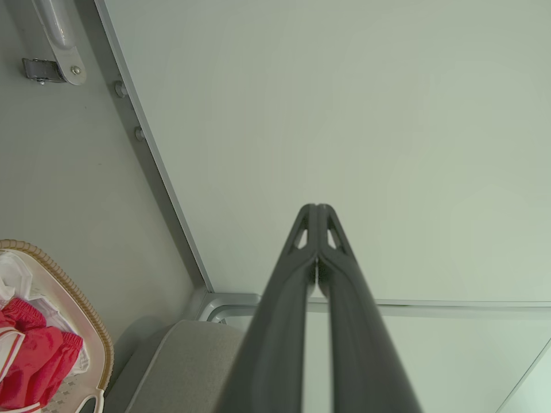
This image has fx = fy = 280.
Input: How far into the scene is the spot at pixel (39, 292), counting from the camera? Reply in plain English.
Output: Approximately 0.407 metres.
Input: Depth order question: does the spot at pixel (161, 147) come after the spot at pixel (70, 394) going away from the camera? Yes or no?
Output: yes
Input: Estimate how far from the lens the spot at pixel (284, 47) is. Reply in plain English.
Output: Estimated at 0.508 metres.
Input: I need to know which of the spot at pixel (482, 121) and the spot at pixel (520, 66) is farther from the camera. Reply in plain English.
Output: My answer is the spot at pixel (482, 121).
Input: how far is it the spot at pixel (520, 66) to the spot at pixel (39, 292)
Reply in plain English.
Output: roughly 0.821 metres
